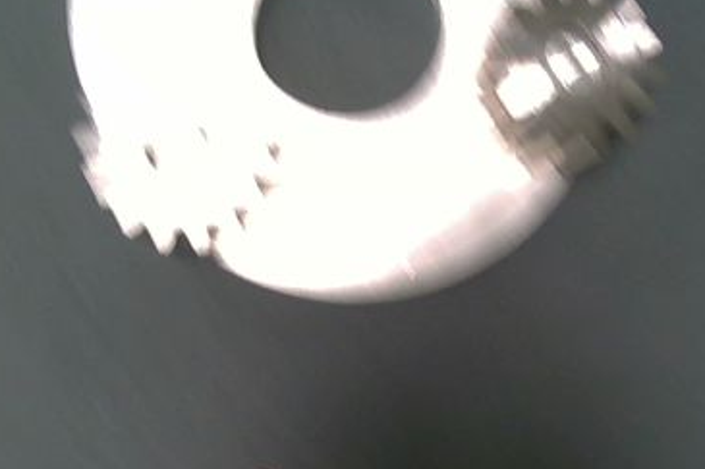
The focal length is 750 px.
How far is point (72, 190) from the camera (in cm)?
18.7
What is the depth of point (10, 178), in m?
0.185
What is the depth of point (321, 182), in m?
0.190
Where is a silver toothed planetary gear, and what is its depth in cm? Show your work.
Pixel: (568, 72)
Edge pixels: (496, 125), (643, 12)
Size in pixels = sqrt((643 - 496)**2 + (125 - 12)**2) = 185 px
Physical size ~ 4.1 cm
Depth = focal length * physical size / size in pixels = 750 * 4.1 / 185 = 16.6 cm
